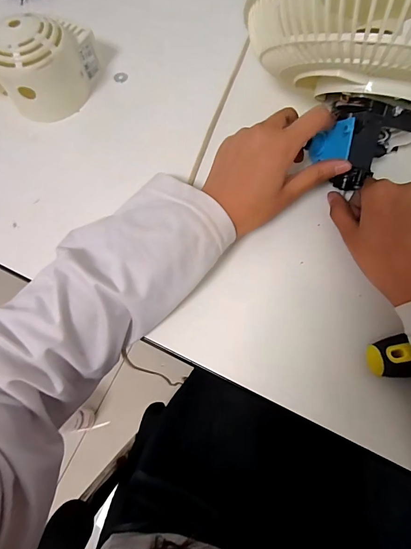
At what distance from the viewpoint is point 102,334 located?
0.258m

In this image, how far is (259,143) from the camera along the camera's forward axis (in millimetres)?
263

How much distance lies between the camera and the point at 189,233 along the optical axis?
265mm

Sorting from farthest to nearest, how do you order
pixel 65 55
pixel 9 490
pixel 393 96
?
pixel 65 55, pixel 393 96, pixel 9 490

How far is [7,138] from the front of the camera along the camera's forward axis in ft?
1.181

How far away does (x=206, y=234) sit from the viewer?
26.8 cm

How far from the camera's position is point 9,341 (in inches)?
9.15

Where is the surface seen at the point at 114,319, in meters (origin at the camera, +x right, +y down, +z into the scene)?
(-0.067, 0.032, 0.257)

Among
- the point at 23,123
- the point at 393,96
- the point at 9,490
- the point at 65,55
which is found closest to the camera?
the point at 9,490

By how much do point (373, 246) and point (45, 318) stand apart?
0.782ft

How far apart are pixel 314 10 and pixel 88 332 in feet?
0.918

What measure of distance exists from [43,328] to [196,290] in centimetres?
12.3

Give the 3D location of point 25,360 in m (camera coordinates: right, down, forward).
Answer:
(-0.117, 0.055, 0.232)

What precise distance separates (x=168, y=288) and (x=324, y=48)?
0.216 m

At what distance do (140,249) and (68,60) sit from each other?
0.230 m

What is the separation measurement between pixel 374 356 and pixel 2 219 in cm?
34.4

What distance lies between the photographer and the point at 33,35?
0.999 ft

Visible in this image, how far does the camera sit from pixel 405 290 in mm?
242

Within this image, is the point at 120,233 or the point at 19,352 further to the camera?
the point at 120,233

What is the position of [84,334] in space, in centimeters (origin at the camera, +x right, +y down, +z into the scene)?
(-8.6, 4.2, 25.3)

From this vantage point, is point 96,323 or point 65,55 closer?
point 96,323

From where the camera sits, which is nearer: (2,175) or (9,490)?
(9,490)

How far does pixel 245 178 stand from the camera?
0.885ft
